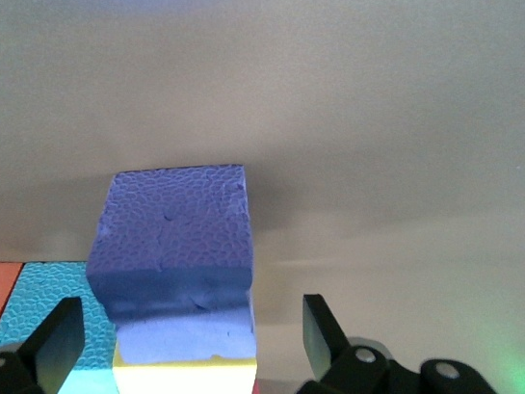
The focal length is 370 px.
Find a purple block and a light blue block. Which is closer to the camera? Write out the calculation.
Purple block: at (172, 251), depth ≈ 12.8 cm
Light blue block: at (44, 282), depth ≈ 19.6 cm
Depths: 12.8 < 19.6
Answer: purple block
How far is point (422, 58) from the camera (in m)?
0.142
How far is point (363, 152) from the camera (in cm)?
16.8
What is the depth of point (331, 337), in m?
0.117
